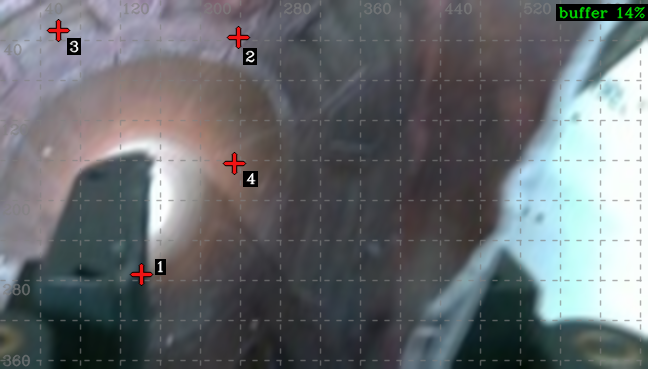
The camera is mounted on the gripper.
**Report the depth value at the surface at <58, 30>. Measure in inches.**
5.0

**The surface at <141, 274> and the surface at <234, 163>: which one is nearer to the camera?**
surface at <141, 274>

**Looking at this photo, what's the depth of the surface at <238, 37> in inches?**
4.9

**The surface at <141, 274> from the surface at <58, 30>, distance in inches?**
2.5

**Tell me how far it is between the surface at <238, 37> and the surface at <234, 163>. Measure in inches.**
0.8

